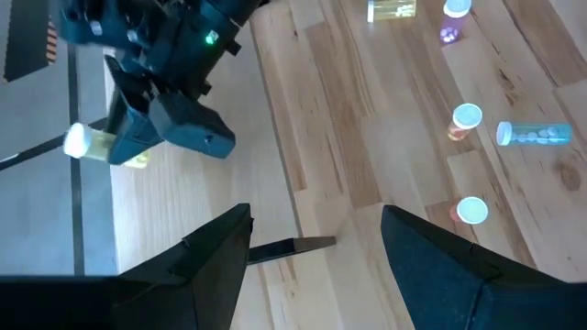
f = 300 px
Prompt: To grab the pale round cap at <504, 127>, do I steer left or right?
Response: Right

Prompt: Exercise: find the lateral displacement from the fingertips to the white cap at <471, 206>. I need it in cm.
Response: Right by 16.3 cm

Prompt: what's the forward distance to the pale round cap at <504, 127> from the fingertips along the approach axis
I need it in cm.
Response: Approximately 23.0 cm

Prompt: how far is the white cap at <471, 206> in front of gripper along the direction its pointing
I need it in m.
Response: Approximately 0.164 m

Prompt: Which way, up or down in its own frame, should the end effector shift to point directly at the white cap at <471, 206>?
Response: Down

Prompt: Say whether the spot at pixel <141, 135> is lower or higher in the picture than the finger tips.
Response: Higher

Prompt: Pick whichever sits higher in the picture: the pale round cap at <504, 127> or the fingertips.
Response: The pale round cap at <504, 127>

